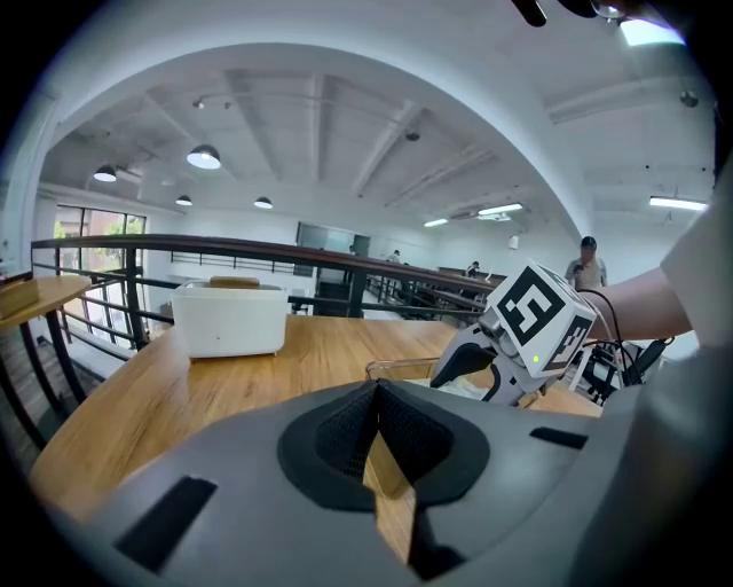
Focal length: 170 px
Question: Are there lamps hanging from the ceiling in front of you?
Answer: Yes, there are.

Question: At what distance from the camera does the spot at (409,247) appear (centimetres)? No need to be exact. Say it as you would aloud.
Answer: Six hundred fifty-three centimetres.

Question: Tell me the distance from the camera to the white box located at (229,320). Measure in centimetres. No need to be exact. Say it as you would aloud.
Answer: Twenty-seven centimetres.

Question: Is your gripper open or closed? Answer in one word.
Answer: Open

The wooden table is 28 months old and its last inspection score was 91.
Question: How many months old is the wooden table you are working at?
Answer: The wooden table is 28 months old.

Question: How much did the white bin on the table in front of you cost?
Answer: I can't tell its price from the photo.

